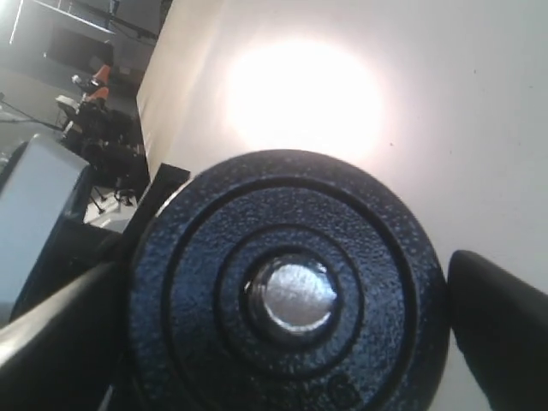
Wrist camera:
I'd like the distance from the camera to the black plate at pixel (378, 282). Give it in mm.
99 mm
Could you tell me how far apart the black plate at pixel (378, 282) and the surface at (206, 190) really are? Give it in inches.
1.8 in
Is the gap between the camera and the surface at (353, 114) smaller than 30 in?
Yes
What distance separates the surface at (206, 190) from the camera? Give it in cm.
10.0 cm
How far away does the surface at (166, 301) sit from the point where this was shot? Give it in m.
0.095 m
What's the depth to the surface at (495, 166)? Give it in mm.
212 mm
